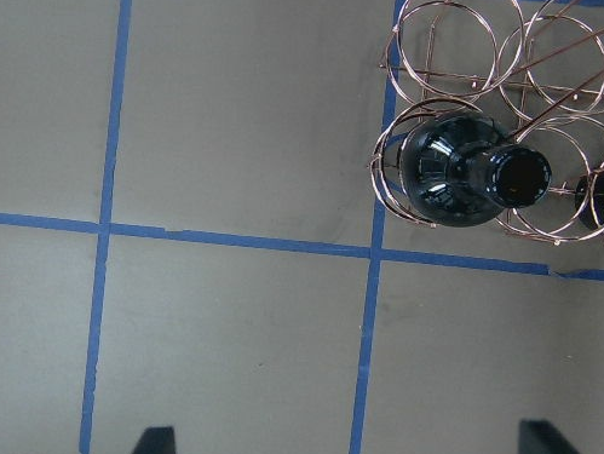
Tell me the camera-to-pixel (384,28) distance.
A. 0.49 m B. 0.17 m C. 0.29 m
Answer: A.
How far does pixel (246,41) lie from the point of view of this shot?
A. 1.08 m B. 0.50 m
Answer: B.
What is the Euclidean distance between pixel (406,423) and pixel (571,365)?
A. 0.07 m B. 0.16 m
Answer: B.
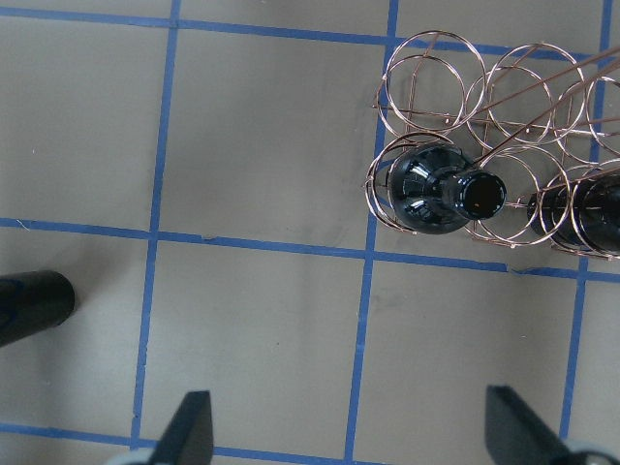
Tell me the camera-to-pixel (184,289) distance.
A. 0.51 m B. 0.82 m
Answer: A.
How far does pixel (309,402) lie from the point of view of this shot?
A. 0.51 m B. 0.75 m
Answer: A.
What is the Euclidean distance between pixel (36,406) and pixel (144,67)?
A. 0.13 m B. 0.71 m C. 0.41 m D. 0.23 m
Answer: C.
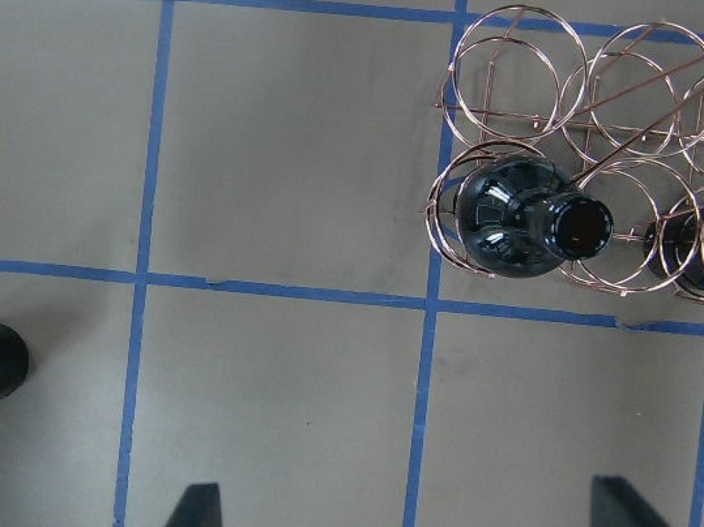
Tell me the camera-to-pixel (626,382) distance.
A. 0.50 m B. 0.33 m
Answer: A.
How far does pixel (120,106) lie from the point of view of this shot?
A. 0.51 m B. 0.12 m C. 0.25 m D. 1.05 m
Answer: A.
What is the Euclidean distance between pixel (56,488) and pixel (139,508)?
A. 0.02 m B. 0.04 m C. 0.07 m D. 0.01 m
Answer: C.
